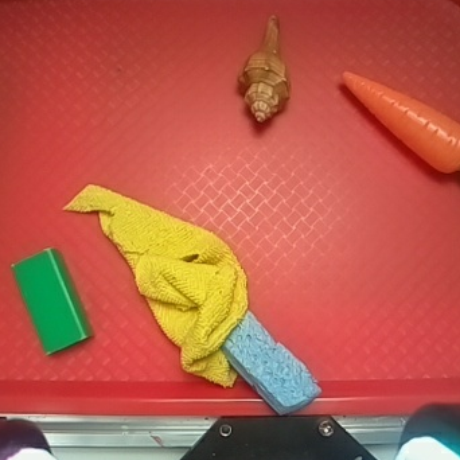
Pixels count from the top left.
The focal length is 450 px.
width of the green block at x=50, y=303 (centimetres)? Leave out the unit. 3.2
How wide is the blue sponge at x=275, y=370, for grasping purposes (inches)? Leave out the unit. 1.2
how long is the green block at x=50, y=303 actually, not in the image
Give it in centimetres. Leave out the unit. 6.0
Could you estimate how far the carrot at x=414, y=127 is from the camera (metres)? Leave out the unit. 0.268
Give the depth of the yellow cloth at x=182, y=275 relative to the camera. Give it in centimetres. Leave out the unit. 26.2
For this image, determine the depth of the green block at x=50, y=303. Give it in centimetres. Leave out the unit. 27.1
